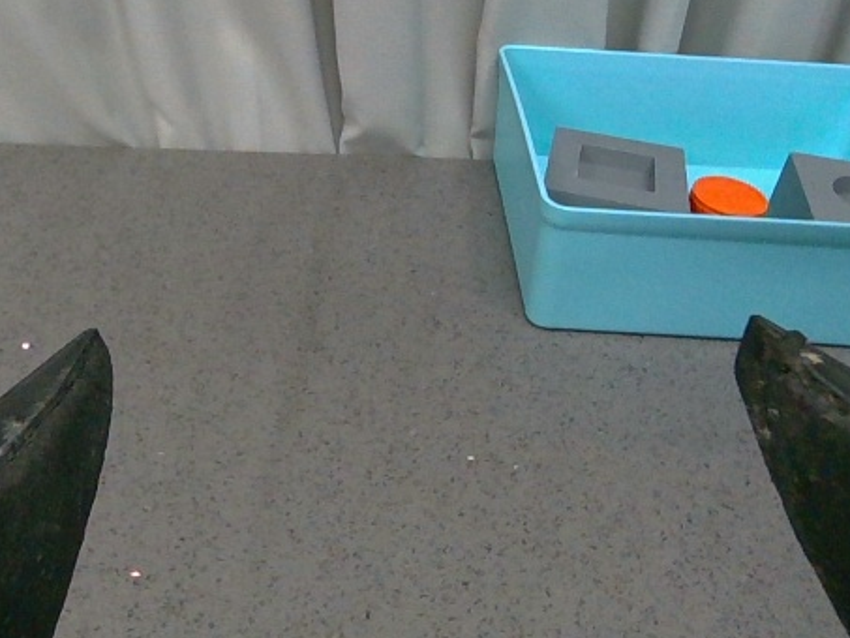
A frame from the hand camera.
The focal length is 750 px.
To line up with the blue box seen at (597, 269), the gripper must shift right.
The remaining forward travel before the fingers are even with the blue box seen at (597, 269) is 0.293 m.
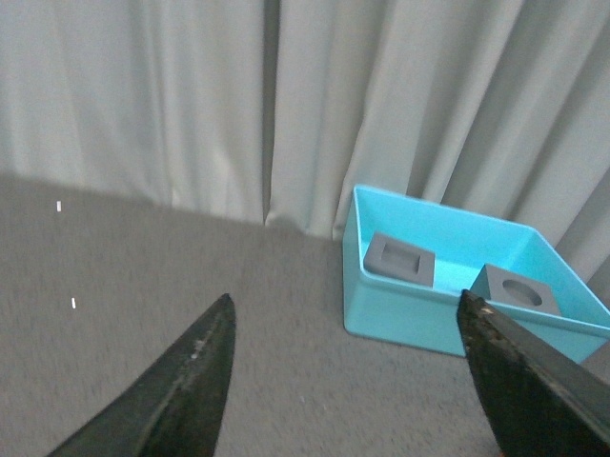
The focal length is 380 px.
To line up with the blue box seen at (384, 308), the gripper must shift right.
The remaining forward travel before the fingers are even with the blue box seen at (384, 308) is 0.268 m.
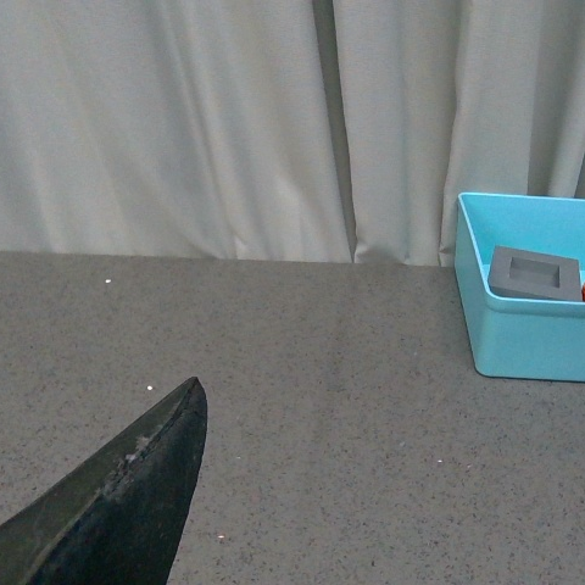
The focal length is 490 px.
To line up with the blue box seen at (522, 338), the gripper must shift right.
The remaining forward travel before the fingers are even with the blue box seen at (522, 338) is 0.292 m.
